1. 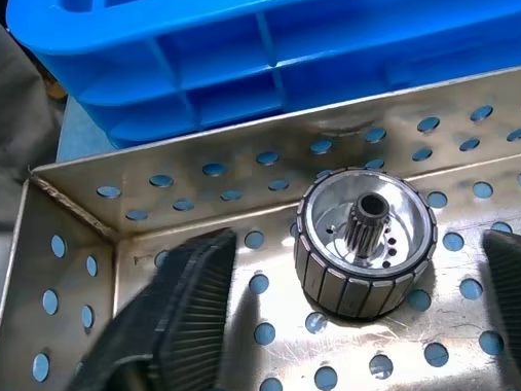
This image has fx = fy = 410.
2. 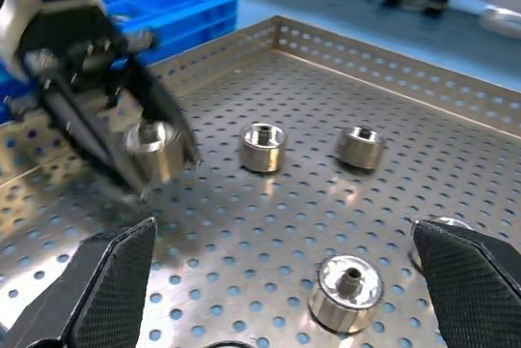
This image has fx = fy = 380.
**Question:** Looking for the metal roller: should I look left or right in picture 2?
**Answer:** right

